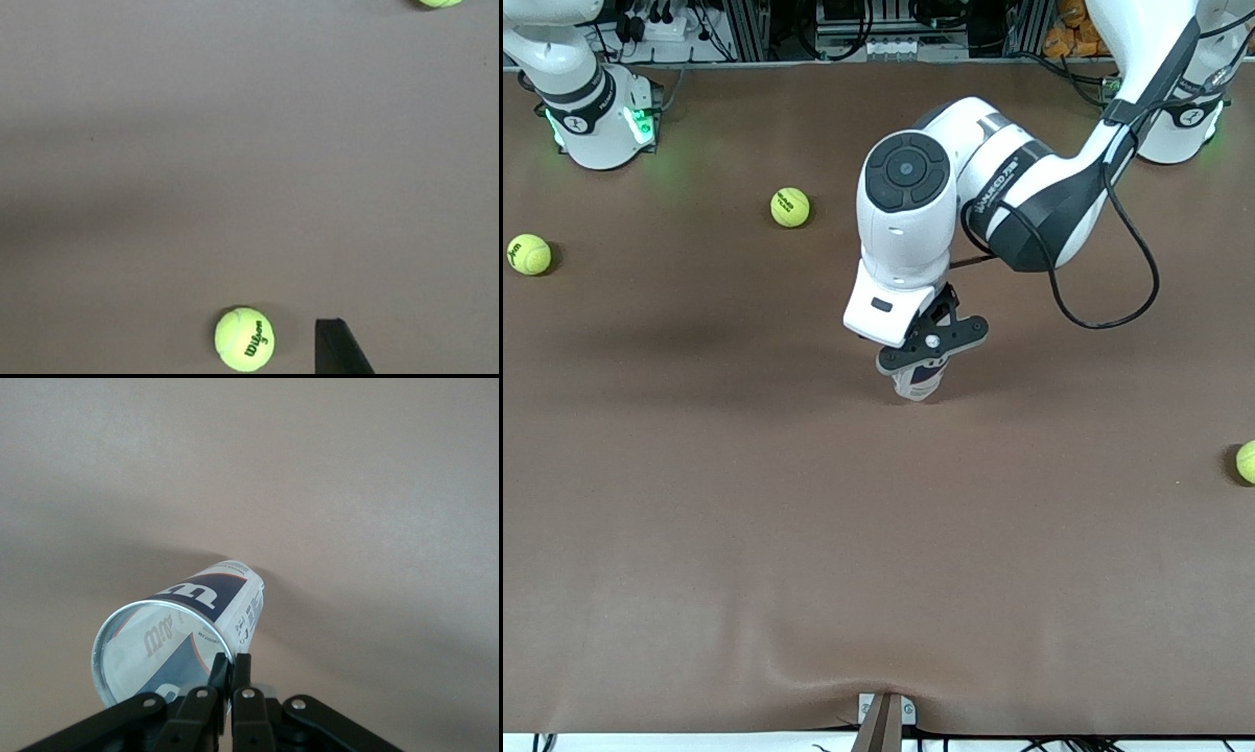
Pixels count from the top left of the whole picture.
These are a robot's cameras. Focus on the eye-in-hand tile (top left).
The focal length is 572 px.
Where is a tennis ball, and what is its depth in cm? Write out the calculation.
Position in the image: (242, 338)
Edges: (221, 315), (267, 361)
Size in pixels = sqrt((267 - 221)^2 + (361 - 315)^2) = 65 px
True size ≈ 7.0 cm
Depth = focal length * true size / size in pixels = 572 * 7.0 / 65 = 61.6 cm
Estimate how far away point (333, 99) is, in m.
0.64
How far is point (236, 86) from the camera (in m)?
0.64
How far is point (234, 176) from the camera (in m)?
0.66
